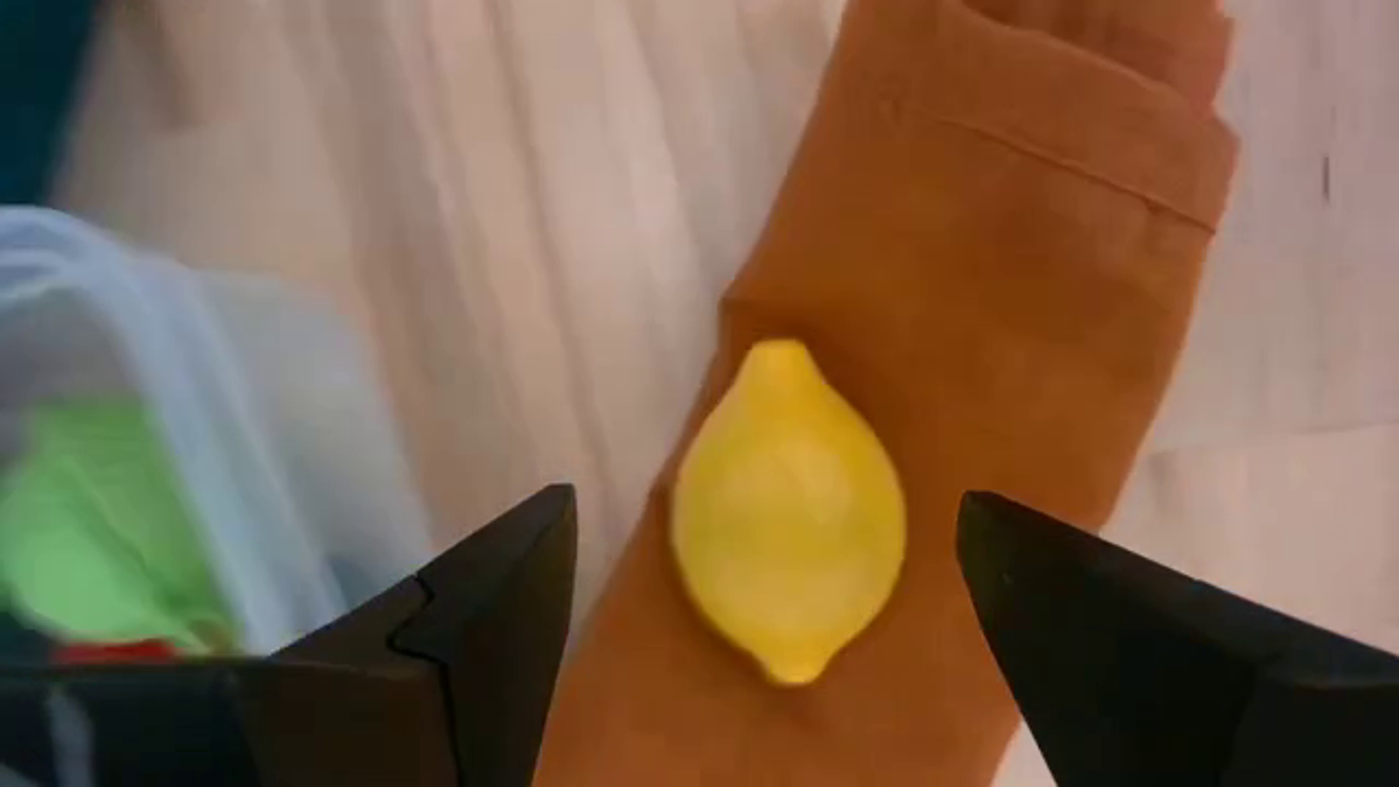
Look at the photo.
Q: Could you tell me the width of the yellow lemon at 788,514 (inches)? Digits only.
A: 1.9
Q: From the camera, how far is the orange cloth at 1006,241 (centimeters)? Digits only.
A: 11.5
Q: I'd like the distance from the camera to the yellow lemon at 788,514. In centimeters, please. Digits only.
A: 12.5
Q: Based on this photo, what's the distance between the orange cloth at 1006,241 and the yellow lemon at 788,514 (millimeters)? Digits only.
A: 58
